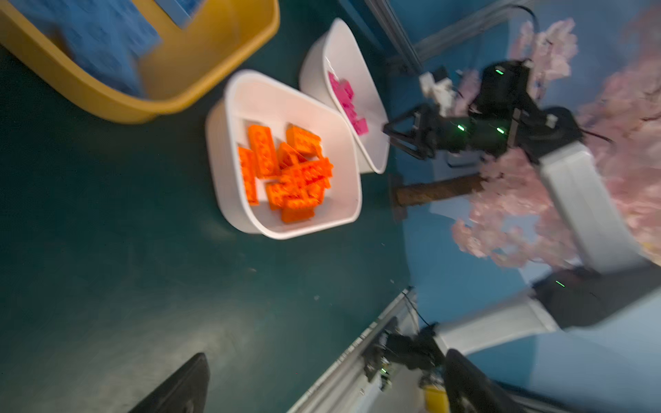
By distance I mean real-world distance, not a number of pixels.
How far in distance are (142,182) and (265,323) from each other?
0.660 ft

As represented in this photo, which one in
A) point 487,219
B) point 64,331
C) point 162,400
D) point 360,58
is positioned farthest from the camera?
point 487,219

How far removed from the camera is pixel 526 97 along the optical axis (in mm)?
353

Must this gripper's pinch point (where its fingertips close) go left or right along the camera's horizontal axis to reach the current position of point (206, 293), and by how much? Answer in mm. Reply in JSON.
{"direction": "left", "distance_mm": 126}

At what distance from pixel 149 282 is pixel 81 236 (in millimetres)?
57

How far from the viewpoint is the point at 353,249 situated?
495 mm

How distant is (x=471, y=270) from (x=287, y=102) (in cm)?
70.9

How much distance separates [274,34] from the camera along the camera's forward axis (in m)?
0.347

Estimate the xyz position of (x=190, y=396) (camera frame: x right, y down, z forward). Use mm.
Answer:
(-47, 54, 79)

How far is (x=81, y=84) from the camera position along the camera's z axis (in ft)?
0.451

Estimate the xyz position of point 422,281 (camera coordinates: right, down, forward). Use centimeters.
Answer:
(32.9, 17.4, 80.1)

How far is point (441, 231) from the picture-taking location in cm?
75.4

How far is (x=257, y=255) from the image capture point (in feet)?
0.979

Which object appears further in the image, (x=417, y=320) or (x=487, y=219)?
(x=417, y=320)

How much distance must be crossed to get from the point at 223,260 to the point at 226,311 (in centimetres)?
5.3

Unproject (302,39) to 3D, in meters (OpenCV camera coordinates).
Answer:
(-0.043, -0.303, 0.398)

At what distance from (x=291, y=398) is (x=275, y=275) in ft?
0.547

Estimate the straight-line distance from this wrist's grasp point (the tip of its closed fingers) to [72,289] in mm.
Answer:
197

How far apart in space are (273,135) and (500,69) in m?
0.364

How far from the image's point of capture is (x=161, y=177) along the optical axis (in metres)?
0.216

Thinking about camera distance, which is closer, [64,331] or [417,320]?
[64,331]

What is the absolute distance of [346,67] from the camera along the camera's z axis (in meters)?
0.461

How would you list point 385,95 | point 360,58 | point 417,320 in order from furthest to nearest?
point 417,320
point 385,95
point 360,58

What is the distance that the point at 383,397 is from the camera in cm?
57.2

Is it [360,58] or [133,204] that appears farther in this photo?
[360,58]

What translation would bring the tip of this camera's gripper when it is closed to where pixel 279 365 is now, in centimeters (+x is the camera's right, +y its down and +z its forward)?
(-6.5, 12.4, 22.2)

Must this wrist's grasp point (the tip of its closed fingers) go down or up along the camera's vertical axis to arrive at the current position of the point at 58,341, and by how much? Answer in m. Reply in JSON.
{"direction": "down", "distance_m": 0.022}
